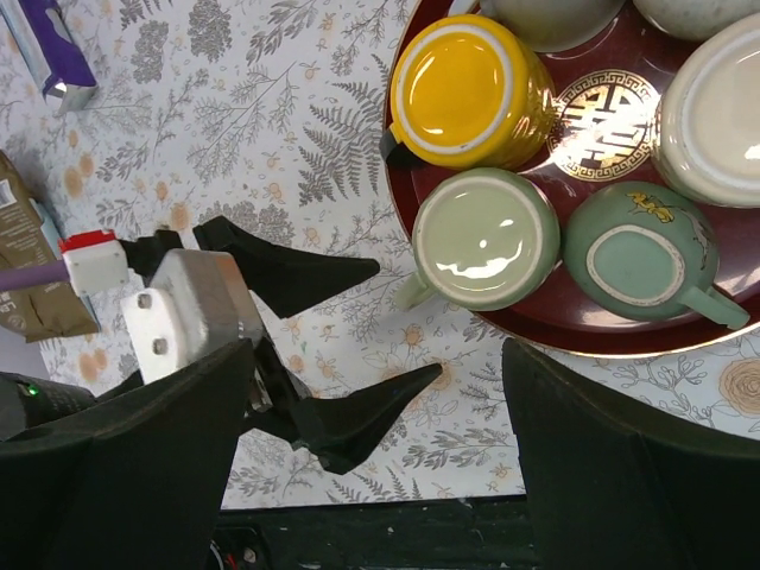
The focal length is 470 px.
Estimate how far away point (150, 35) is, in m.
0.487
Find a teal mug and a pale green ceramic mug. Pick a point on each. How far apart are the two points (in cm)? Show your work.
Teal mug: at (639, 254), depth ≈ 25.5 cm
Pale green ceramic mug: at (487, 228), depth ≈ 26.1 cm
Difference across the image ≈ 8.4 cm
Depth difference = 26.1 - 25.5 = 0.6 cm
Straight-line distance = √(difference across the image² + depth difference²) = √(8.4² + 0.6²) = 8.4 cm
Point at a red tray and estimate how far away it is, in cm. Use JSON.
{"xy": [632, 58], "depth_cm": 29.0}
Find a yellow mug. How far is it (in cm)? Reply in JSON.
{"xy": [470, 89], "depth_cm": 25.7}
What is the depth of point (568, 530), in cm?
9.6
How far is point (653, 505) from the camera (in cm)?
6.6
